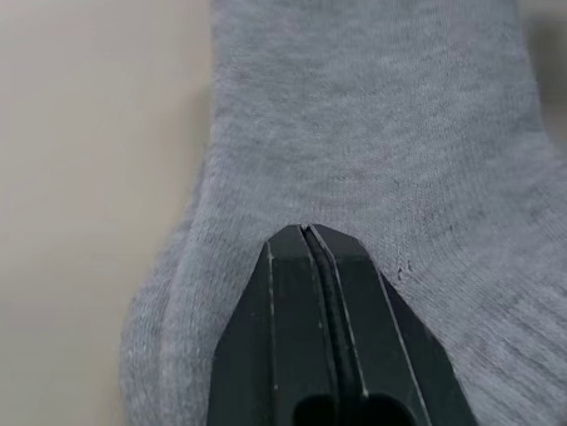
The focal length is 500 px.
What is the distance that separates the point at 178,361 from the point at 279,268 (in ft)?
0.070

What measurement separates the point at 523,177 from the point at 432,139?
2.1 centimetres

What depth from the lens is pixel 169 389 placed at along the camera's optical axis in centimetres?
7.4

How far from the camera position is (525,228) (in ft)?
0.335

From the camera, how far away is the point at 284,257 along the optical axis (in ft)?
0.251

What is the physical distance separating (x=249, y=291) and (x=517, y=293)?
51 mm

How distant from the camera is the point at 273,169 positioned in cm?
10.5

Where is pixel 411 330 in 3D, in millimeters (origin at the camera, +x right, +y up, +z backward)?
(17, -16, -67)

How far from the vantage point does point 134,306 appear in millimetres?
86

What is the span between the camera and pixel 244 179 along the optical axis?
10.1cm

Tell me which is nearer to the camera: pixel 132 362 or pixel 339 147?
pixel 132 362

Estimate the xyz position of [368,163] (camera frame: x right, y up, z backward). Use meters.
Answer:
(0.019, 0.011, -0.111)

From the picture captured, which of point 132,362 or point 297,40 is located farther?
point 297,40

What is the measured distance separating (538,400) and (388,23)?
0.097m

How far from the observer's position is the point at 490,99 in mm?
120

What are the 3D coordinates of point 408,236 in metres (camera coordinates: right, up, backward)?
(0.026, -0.005, -0.103)

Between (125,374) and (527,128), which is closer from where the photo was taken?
(125,374)

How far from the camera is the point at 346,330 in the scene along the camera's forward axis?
0.066 meters

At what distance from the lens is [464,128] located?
116 mm

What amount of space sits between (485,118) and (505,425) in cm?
6.9
